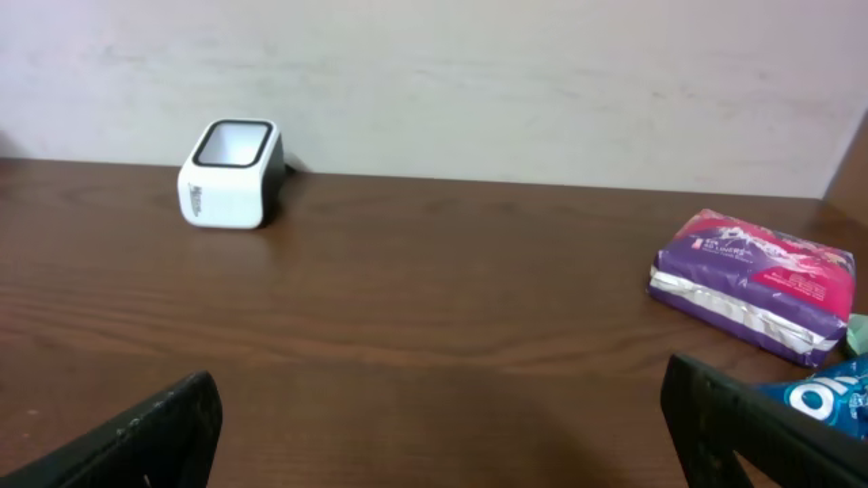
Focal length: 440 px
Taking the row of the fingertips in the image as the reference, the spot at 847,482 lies below it.
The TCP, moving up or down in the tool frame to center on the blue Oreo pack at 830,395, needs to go 126 millimeters down.
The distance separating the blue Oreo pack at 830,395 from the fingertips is 307 millimeters.
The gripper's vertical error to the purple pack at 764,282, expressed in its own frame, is 97 millimeters down.
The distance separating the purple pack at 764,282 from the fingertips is 355 millimeters.
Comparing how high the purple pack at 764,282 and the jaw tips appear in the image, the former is higher.
